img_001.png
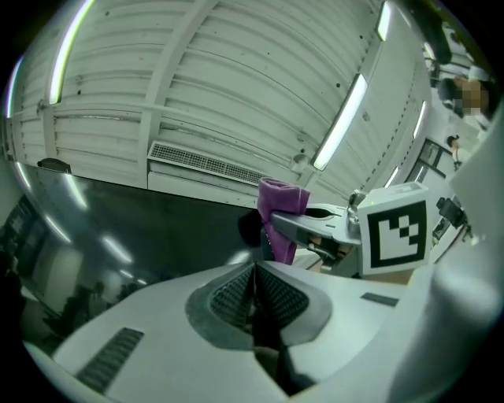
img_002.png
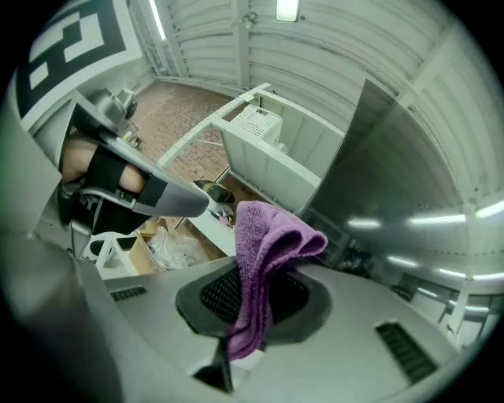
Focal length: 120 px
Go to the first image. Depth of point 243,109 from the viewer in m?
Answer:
1.011
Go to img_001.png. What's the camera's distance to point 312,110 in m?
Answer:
1.118
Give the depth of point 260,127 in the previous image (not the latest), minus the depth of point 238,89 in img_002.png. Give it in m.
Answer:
-0.324
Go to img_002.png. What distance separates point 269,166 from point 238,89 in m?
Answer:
1.805
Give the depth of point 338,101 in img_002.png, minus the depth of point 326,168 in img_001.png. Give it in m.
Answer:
-0.614
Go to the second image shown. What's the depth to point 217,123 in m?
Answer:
0.570
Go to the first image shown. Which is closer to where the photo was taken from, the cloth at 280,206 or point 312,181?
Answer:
cloth at 280,206
